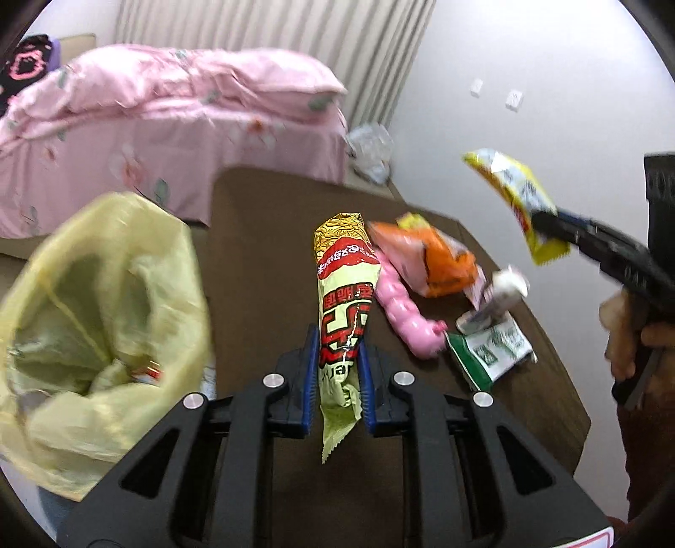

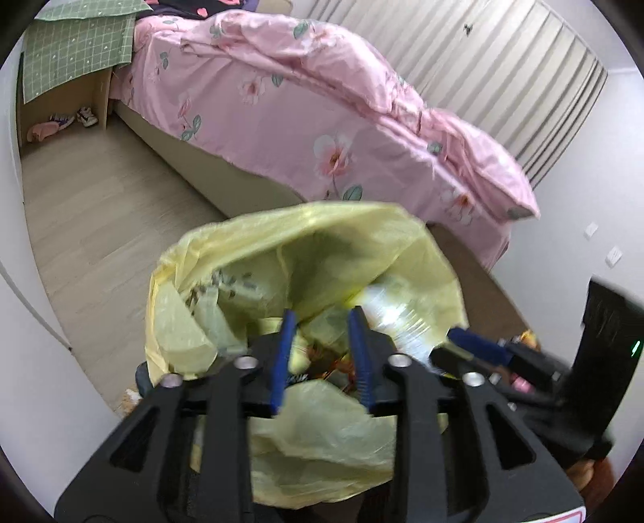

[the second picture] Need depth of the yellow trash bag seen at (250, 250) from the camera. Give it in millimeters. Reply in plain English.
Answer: The range from the camera to the yellow trash bag seen at (250, 250) is 181 millimetres.
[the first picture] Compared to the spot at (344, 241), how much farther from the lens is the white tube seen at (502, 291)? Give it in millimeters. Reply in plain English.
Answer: Relative to the camera, the white tube seen at (502, 291) is deeper than the spot at (344, 241) by 115 millimetres.
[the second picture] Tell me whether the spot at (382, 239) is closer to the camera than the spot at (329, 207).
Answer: no
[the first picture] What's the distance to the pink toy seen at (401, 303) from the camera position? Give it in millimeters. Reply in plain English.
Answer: Along the camera's viewing axis, the pink toy seen at (401, 303) is 241 millimetres out.
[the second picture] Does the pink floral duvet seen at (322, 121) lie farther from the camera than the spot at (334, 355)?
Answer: yes
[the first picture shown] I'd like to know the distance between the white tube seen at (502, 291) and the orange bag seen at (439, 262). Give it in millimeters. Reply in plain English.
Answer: The actual distance between the white tube seen at (502, 291) and the orange bag seen at (439, 262) is close to 90 millimetres.
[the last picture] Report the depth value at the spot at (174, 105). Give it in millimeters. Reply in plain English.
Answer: The camera is separated from the spot at (174, 105) by 671 millimetres.
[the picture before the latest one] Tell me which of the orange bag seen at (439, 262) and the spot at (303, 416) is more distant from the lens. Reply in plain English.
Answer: Between the spot at (303, 416) and the orange bag seen at (439, 262), the one that lies farther from the camera is the orange bag seen at (439, 262).
